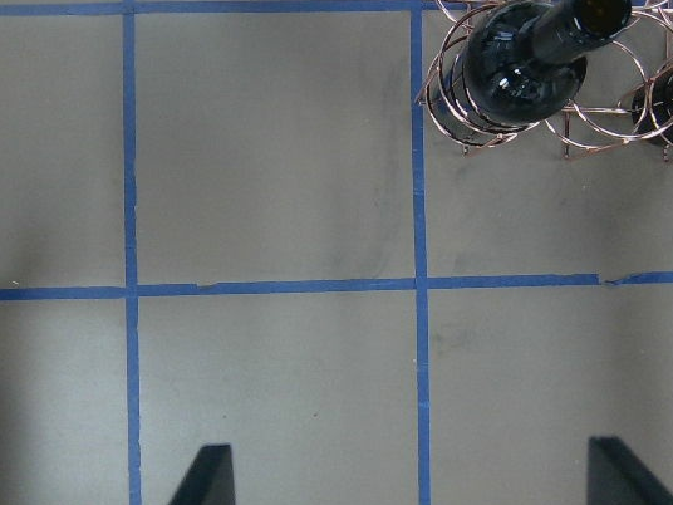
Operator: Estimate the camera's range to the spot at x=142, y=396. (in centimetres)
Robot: approximately 50.2 cm
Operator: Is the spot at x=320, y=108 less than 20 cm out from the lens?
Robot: nope
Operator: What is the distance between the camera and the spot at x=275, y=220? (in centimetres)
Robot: approximately 49.5 cm
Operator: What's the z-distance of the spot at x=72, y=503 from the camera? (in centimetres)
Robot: approximately 50.6 cm
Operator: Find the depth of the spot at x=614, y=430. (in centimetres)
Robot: approximately 49.5 cm
